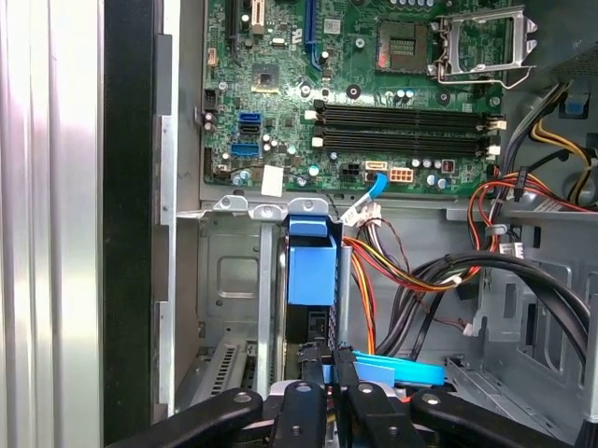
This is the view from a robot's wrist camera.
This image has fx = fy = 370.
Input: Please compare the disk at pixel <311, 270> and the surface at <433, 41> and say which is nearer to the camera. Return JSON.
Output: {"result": "disk at pixel <311, 270>"}
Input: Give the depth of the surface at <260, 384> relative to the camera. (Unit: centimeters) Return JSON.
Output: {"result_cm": 17.6}
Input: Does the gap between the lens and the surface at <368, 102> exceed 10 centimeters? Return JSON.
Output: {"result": true}
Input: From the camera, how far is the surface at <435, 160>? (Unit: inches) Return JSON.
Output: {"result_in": 12.1}
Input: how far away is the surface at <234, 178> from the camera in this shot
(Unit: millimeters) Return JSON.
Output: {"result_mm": 307}
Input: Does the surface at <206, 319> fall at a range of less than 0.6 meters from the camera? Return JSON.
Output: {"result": true}
